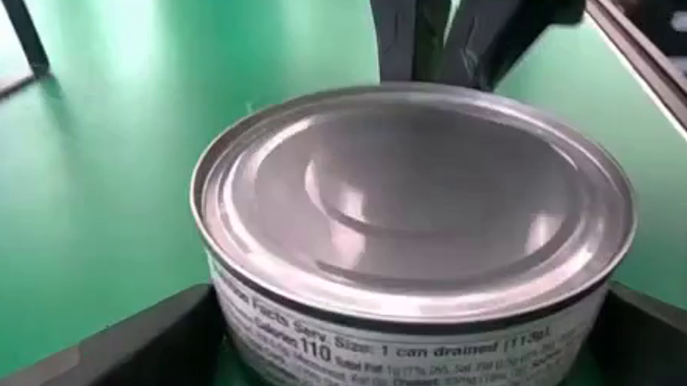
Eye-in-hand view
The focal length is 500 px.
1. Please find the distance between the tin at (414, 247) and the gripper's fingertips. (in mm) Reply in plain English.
The tin at (414, 247) is located 35 mm from the end effector's fingertips.
